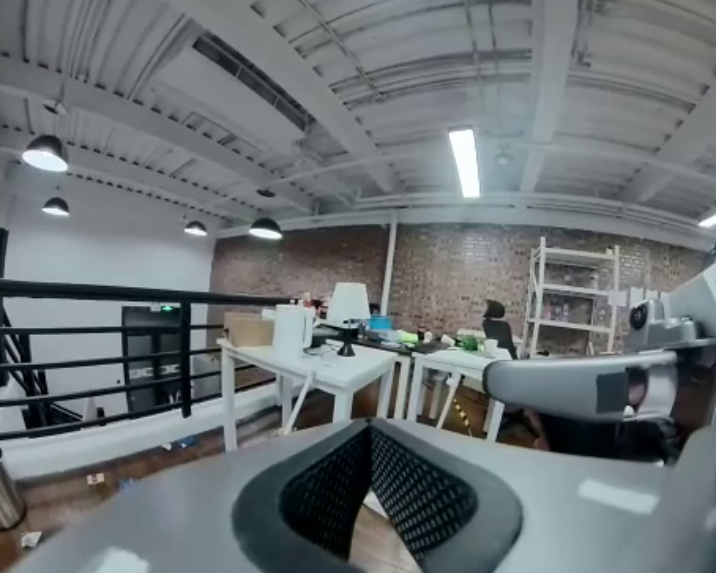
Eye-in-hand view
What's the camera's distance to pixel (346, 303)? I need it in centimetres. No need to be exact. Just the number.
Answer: 110
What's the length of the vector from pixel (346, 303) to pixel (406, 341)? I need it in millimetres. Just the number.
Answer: 790
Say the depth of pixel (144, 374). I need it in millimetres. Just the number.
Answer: 4738
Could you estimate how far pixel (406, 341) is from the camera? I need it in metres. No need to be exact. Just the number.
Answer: 1.69
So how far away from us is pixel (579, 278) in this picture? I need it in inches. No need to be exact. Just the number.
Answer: 99
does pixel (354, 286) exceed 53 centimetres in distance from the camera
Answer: Yes.
